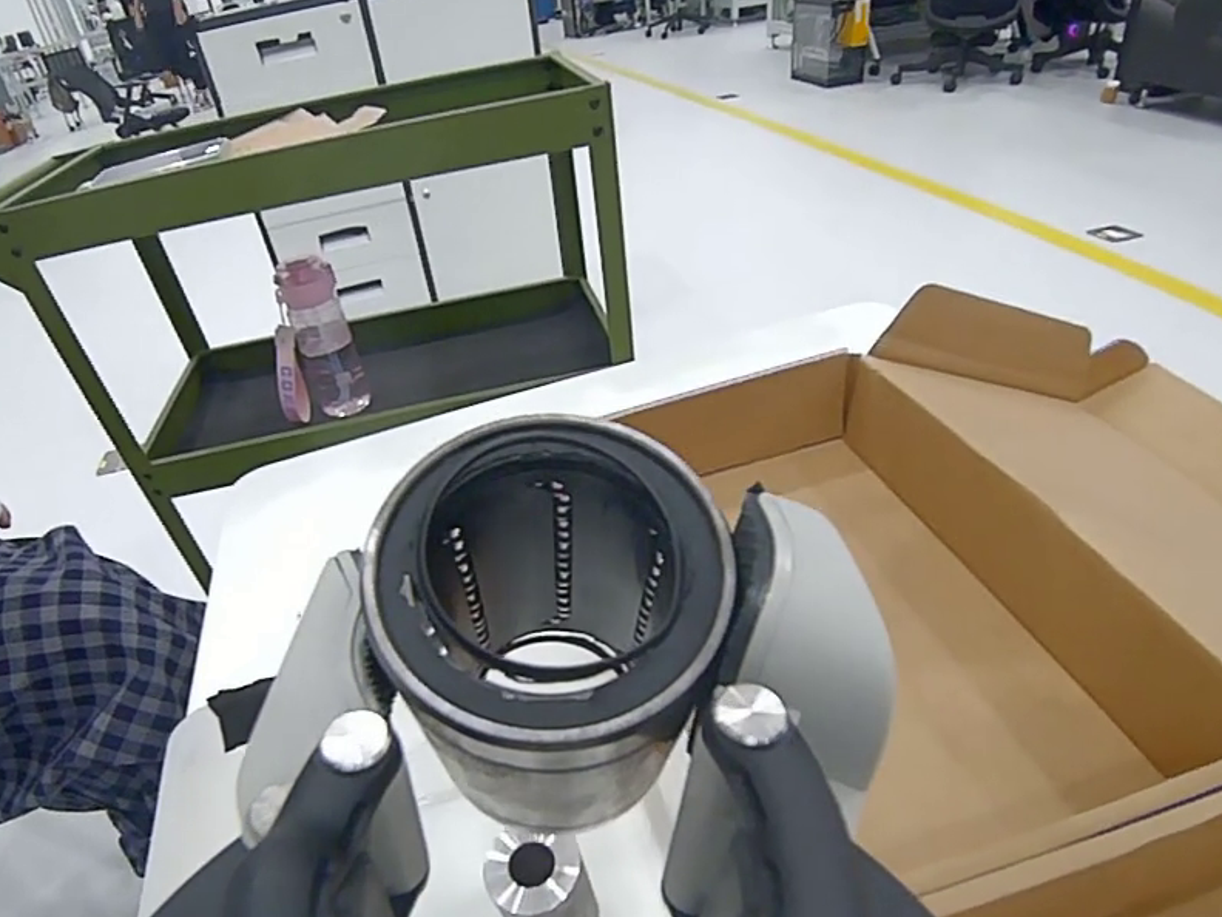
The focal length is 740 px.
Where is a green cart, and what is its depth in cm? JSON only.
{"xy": [475, 348], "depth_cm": 115.2}
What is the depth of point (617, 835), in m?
0.336
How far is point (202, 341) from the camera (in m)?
1.193
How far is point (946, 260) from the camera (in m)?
2.053
